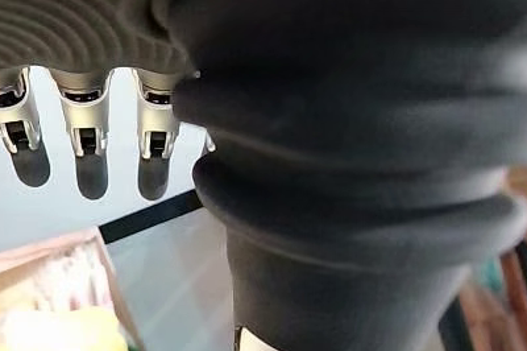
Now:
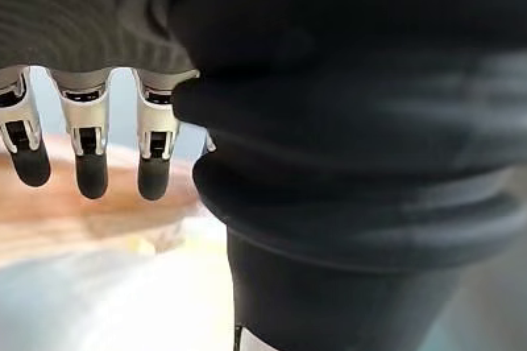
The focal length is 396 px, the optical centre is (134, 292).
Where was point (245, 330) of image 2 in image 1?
on the gripper
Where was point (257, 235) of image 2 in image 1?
on the gripper
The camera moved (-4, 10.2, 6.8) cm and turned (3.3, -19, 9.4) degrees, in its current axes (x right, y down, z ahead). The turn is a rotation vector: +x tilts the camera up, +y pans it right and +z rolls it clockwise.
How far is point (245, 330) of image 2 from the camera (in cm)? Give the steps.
In image 1: it moves with the camera, so can't triangulate
Depth by eye ≈ 7.5 cm
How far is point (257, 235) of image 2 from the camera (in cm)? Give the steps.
In image 1: it moves with the camera, so can't triangulate
Depth by eye ≈ 5.8 cm
